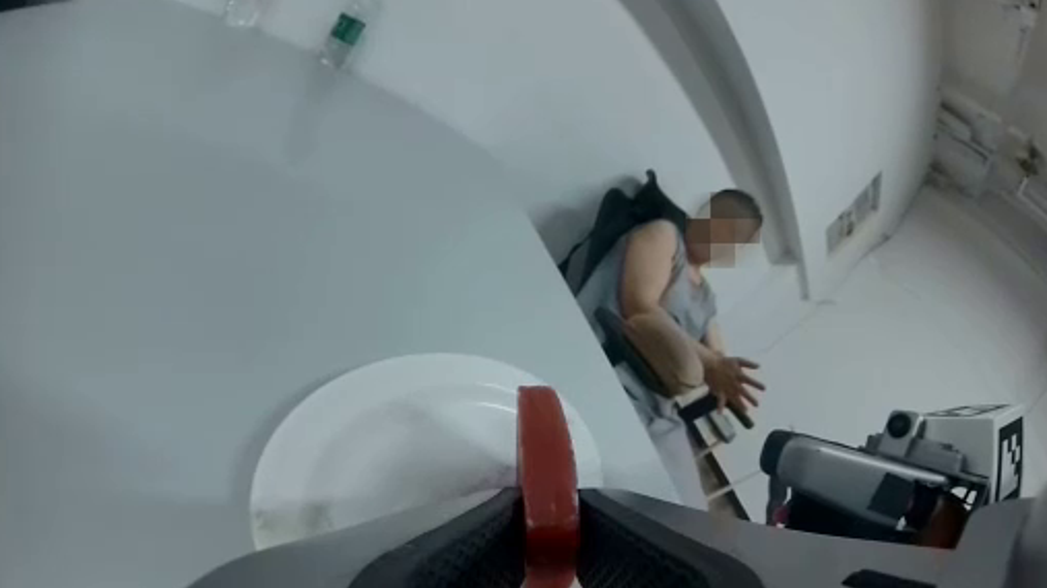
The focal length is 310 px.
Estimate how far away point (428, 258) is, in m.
0.23
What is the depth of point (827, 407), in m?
1.69
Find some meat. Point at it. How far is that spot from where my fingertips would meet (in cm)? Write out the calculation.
Where the fingertips would meet: at (561, 483), depth ≈ 11.0 cm
Meat: at (546, 481), depth ≈ 9.3 cm
Forward = object depth − fingertip depth = 9.3 − 11.0 = -1.7 cm
Right of the fingertips ≈ -0.6 cm
Down from the fingertips ≈ -0.9 cm
Straight-line distance = √(forward² + right² + down²) = √((-1.7)² + (-0.6)² + (-0.9)²) = 2.0 cm
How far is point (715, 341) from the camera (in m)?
0.97
